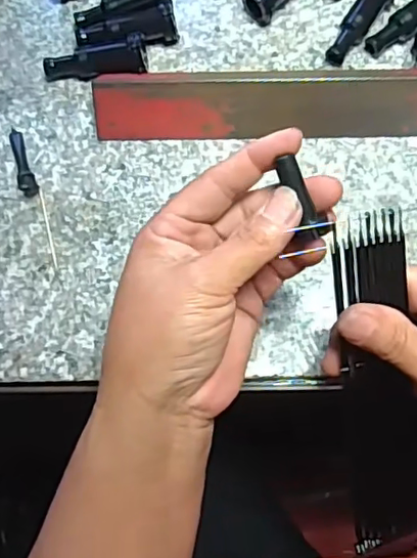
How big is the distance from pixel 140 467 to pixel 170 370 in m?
0.045

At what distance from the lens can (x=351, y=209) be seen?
35.9cm

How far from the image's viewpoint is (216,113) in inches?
14.51

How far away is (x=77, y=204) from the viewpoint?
370 mm

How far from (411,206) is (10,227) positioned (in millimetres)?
244

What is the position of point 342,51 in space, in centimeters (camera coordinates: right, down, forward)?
(8.8, -14.8, 38.5)

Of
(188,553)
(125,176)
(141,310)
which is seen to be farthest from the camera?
(125,176)

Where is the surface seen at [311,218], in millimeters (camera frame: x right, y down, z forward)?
(45, -26, 259)

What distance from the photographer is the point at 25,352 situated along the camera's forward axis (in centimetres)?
34.2

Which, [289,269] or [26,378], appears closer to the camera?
[289,269]

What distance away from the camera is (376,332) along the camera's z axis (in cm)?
26.5

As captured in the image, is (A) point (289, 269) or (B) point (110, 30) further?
(B) point (110, 30)

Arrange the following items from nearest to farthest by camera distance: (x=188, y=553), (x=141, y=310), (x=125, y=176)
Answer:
(x=141, y=310), (x=188, y=553), (x=125, y=176)

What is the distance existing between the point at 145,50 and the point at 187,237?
0.194 m

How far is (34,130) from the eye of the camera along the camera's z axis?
38.9cm

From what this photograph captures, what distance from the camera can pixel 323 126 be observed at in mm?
373

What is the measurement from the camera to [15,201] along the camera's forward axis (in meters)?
0.373

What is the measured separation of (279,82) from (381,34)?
0.267 feet

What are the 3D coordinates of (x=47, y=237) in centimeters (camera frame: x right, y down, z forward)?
(-9.7, -2.6, 36.4)

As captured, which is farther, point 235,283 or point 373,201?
point 373,201

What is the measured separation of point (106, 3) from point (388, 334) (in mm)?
289

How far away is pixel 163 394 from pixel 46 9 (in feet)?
1.024

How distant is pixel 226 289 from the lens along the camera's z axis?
242mm
